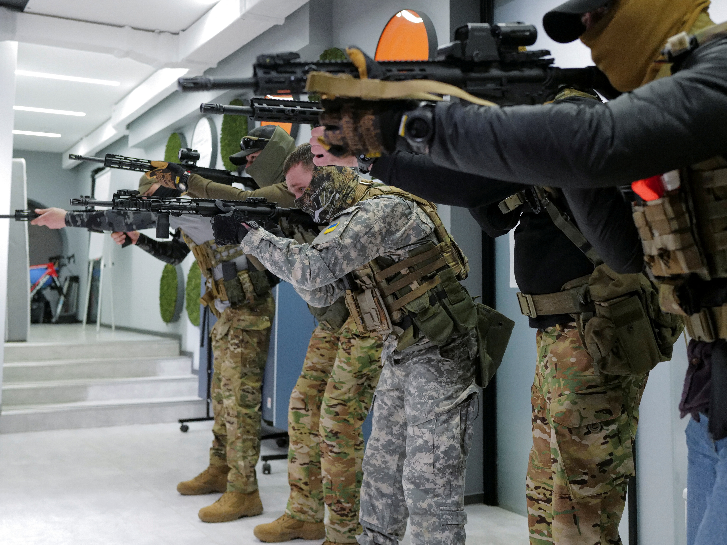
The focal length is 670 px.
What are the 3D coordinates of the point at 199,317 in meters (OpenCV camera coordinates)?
(-1.62, 0.45, 6.66)

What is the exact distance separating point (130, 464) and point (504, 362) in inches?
100.0

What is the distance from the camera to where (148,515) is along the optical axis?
3261mm

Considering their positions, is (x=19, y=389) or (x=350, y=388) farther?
(x=19, y=389)

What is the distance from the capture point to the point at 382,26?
13.4 feet

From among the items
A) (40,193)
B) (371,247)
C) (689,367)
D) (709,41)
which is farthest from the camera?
(40,193)

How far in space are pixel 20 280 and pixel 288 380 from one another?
3481 mm

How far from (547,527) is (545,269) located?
2.25 ft

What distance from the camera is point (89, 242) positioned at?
11589mm

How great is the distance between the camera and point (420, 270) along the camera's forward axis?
2.12 meters

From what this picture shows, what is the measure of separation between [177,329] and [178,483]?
422 cm

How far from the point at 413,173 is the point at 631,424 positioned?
0.81 meters

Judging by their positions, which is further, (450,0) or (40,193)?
(40,193)

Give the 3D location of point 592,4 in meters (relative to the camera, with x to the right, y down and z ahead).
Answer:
(0.34, -0.40, 1.00)

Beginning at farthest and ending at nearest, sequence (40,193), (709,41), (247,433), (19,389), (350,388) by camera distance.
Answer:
(40,193)
(19,389)
(247,433)
(350,388)
(709,41)

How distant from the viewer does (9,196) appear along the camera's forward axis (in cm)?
541

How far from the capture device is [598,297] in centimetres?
157

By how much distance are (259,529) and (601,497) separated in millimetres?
1765

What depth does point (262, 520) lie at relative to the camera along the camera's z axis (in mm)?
3211

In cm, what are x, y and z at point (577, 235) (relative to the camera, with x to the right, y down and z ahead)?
(52, -9, 161)

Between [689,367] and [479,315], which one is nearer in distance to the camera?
[689,367]

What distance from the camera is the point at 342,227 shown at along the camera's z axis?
203 centimetres

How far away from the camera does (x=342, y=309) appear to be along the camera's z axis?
284cm
